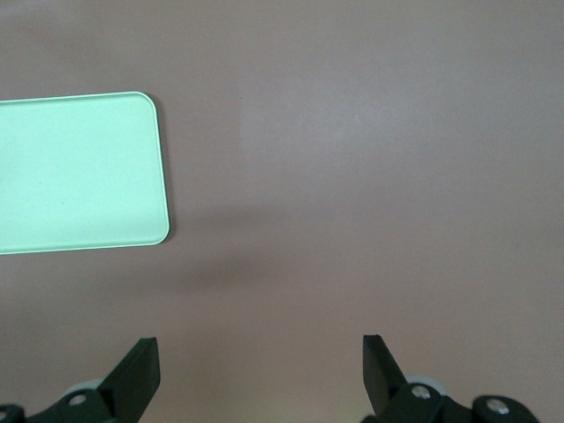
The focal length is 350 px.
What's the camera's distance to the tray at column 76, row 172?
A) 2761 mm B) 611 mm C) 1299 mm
B
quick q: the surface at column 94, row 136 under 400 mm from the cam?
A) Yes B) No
B
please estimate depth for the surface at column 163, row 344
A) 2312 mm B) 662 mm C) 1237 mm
B
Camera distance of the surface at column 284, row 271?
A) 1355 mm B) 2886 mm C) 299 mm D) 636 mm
D
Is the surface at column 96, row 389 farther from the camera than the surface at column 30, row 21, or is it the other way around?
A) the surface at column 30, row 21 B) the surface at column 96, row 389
A
